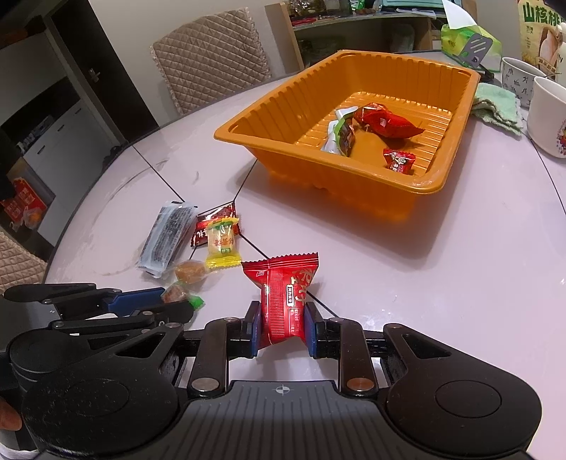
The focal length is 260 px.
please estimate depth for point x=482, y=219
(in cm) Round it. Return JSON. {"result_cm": 18}
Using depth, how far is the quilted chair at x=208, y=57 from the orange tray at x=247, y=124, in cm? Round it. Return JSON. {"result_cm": 90}
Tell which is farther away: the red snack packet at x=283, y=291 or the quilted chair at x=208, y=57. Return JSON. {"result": "quilted chair"}
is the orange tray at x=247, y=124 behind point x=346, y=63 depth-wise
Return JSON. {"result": false}
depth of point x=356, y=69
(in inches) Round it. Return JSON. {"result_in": 13}
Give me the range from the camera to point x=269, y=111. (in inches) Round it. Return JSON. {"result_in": 11}
